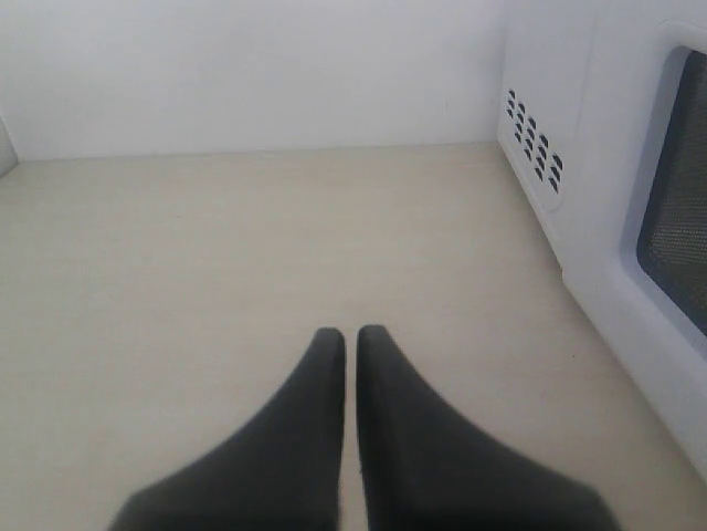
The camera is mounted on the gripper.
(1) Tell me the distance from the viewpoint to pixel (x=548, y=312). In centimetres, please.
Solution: About 38.0 centimetres from the camera.
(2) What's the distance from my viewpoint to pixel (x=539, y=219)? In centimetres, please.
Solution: I'd say 44.8 centimetres.
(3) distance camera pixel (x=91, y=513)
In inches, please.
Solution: About 10.5 inches.
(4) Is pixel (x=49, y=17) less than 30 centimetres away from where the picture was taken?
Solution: No.
